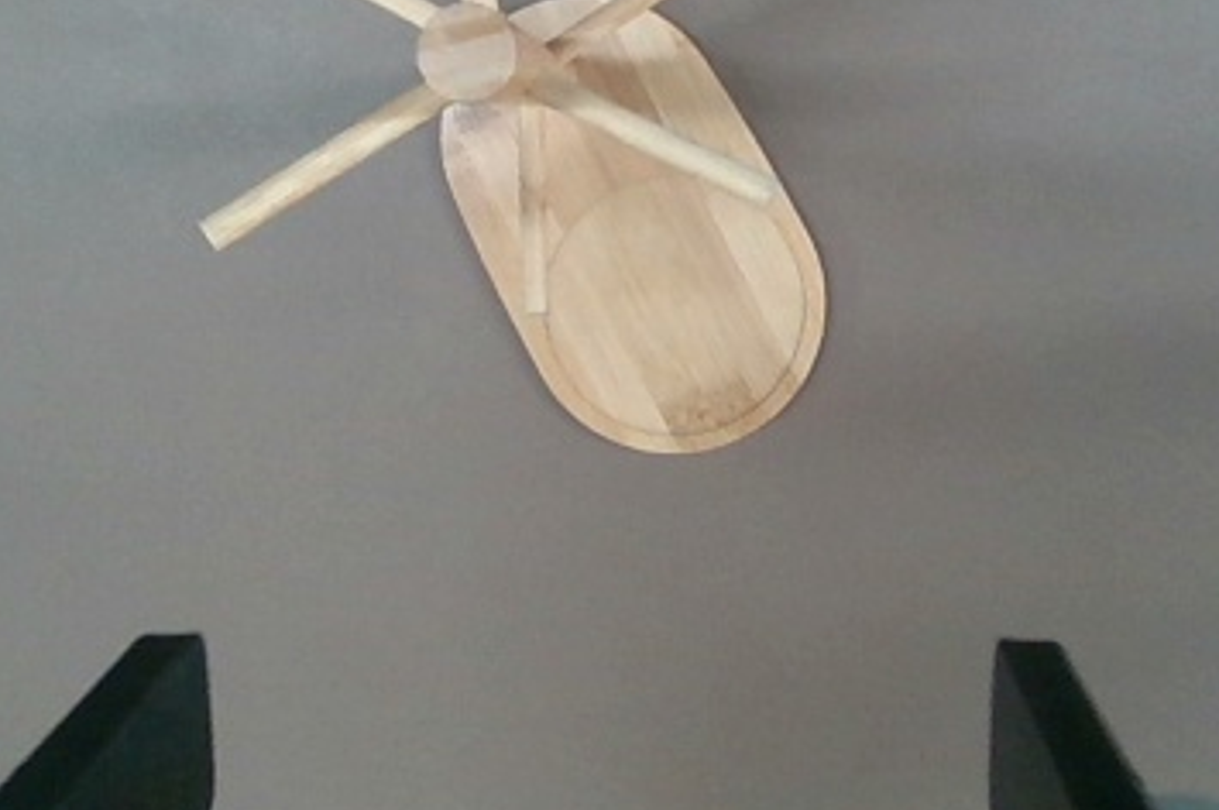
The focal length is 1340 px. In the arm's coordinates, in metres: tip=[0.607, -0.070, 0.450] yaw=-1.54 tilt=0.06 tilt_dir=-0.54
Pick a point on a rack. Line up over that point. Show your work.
Rack: pixel (640, 265)
Where the gripper would land: (632, 312)
Gap right in the image ≈ 0.005 m
Gap up in the image ≈ 0.022 m
Image right, in the arm's axes = (cos(yaw), sin(yaw)) = (cos(-1.54), sin(-1.54)) = (0.031, -1.000)
Image up, in the arm's axes = (-sin(yaw), cos(yaw)) = (1.000, 0.031)
Move = gap right · image right + gap up · image up = 0.005 · (0.031, -1.000) + 0.022 · (1.000, 0.031) = (0.022, -0.004) m
Goal = tip + move = (0.607, -0.070) + (0.022, -0.004) = (0.629, -0.074) m
Length of the move = √(0.022² + (-0.004)²) = 0.022 m
Lined up before moving (within 0.02 m)? 0.022 ≥ 0.02, so no
